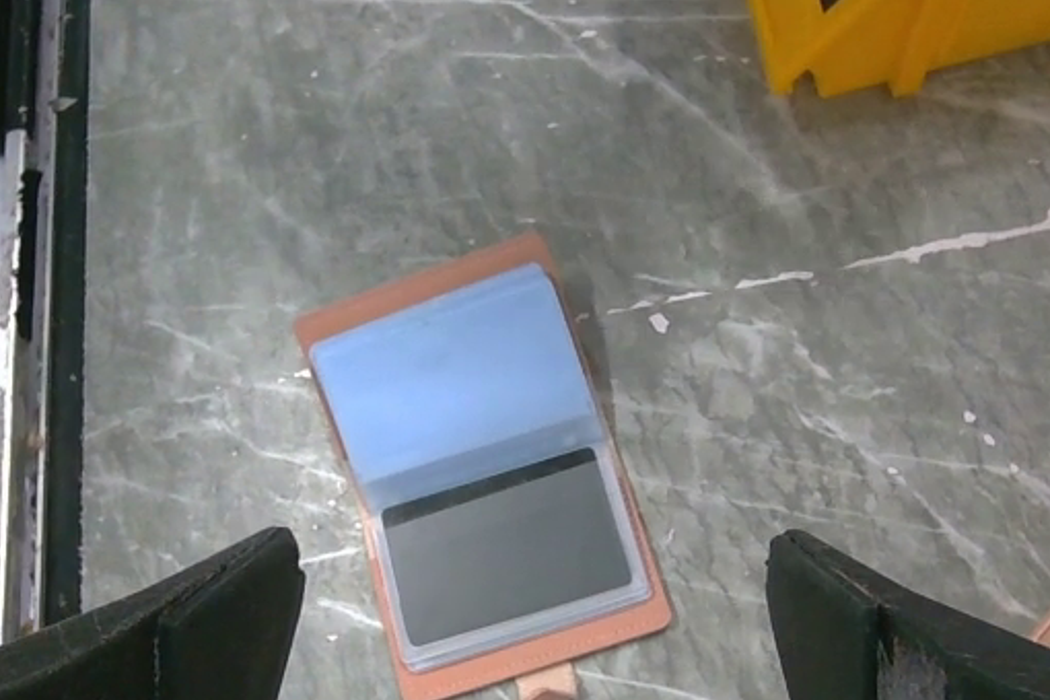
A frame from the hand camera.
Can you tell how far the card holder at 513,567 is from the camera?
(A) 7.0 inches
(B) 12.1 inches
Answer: (B) 12.1 inches
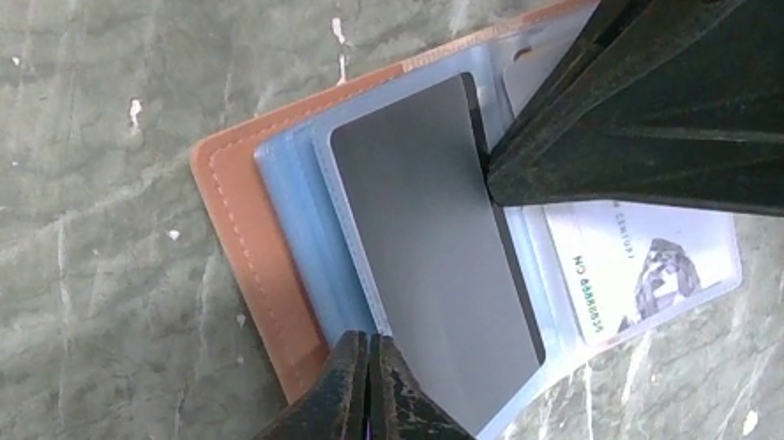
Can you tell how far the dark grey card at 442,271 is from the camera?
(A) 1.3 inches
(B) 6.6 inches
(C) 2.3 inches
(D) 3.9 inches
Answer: (B) 6.6 inches
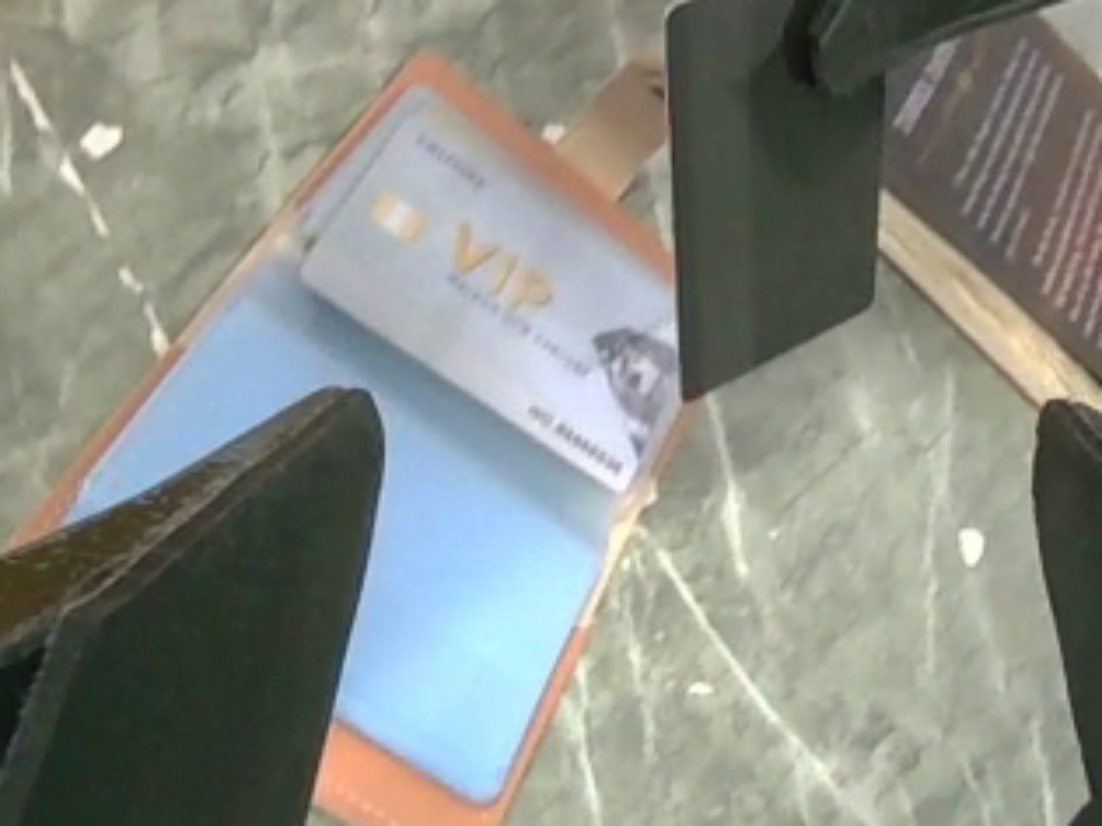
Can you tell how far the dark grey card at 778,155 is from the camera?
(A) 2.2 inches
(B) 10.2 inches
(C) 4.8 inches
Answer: (B) 10.2 inches
